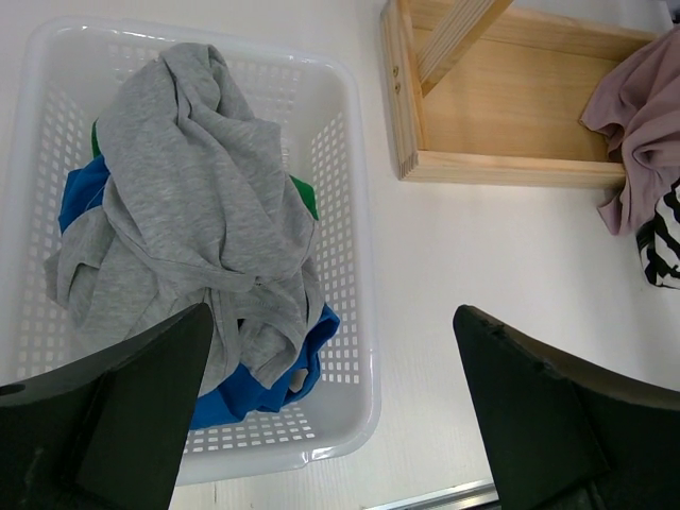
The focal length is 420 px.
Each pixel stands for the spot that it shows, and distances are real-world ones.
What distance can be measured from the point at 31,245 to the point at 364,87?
393mm

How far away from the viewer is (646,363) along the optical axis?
54.6cm

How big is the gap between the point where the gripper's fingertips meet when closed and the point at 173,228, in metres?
0.150

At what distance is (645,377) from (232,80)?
2.005 feet

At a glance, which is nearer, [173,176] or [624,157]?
[173,176]

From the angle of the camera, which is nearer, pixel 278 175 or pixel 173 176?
pixel 173 176

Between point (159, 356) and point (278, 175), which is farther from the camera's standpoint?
point (278, 175)

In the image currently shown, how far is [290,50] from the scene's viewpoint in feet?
1.231

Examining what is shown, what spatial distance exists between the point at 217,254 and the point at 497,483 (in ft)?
0.663

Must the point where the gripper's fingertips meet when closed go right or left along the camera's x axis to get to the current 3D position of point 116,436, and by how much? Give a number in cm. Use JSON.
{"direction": "left", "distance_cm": 4.4}

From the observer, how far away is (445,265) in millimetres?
490

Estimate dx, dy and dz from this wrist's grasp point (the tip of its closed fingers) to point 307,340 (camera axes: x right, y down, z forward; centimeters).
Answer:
(-2.8, 5.3, 22.0)

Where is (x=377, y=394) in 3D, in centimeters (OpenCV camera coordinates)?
(2.9, 10.7, 32.7)

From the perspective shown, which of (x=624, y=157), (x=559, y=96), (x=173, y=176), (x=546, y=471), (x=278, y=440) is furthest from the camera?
(x=559, y=96)

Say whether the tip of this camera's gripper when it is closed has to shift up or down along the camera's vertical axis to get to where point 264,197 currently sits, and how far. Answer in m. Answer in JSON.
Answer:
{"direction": "up", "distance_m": 0.063}

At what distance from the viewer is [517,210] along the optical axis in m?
0.540

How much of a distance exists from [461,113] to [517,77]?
12.5cm

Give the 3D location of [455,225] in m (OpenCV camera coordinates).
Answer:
(0.139, -0.041, 0.507)

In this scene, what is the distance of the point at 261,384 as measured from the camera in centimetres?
32.0

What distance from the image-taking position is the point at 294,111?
42.5cm

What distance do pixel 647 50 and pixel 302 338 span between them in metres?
0.652

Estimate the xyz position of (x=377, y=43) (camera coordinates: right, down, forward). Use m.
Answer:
(0.047, -0.282, 0.537)

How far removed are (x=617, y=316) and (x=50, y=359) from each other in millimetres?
638

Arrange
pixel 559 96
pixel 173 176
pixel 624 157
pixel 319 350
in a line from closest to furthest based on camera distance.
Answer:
pixel 173 176 < pixel 319 350 < pixel 624 157 < pixel 559 96

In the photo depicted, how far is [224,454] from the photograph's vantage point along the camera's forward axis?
287mm

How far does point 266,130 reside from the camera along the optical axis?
29.6 cm

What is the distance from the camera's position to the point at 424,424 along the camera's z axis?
43.9 centimetres
